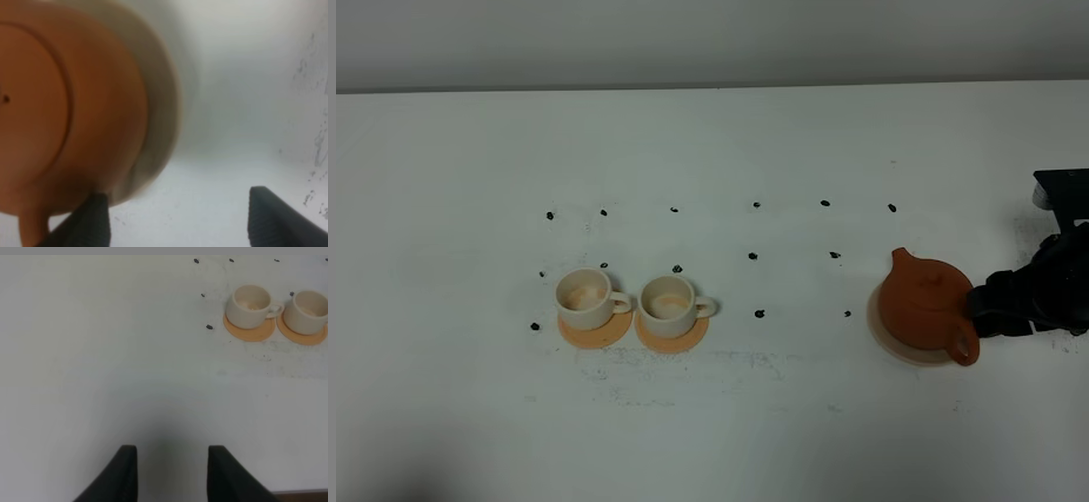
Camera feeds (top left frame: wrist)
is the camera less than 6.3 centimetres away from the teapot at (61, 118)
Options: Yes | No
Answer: No
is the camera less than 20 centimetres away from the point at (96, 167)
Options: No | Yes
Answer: Yes
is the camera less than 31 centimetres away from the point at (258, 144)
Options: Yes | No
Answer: Yes
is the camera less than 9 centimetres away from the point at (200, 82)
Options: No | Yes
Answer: No
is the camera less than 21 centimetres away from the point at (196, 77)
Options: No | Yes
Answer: Yes
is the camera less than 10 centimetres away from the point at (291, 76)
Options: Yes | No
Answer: No
